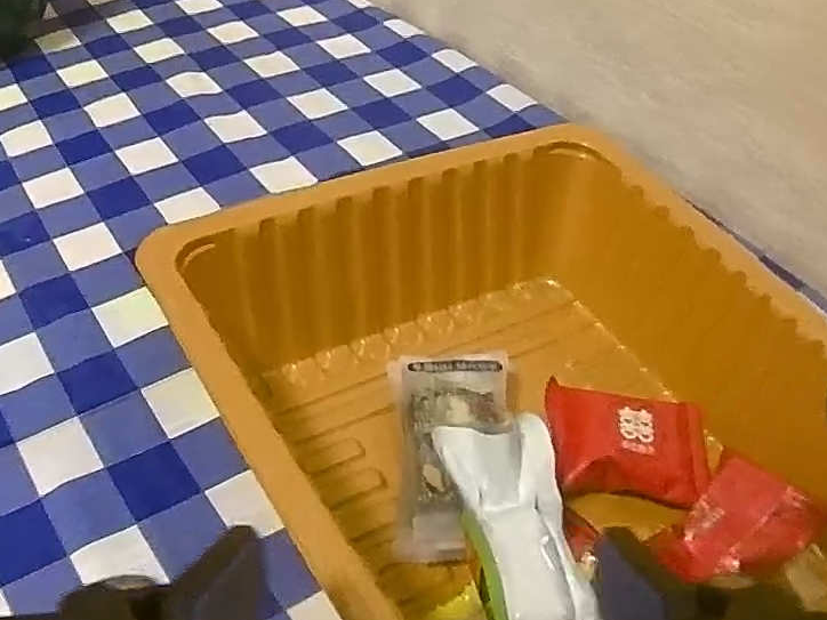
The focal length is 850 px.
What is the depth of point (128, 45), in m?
0.518
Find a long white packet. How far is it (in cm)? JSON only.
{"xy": [550, 597], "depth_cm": 24.1}
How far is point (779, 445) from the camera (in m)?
0.312
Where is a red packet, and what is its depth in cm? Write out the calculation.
Location: (624, 443)
Endpoints: (618, 493), (633, 398)
Apparent size = sqrt((633 - 618)^2 + (493 - 398)^2) = 96 px
Physical size ≈ 3.6 cm
Distance from the camera = focal length * physical size / apparent size = 850 * 3.6 / 96 = 31.9 cm
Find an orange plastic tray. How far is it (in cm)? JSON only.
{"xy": [367, 198], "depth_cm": 32.4}
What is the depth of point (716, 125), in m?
0.426
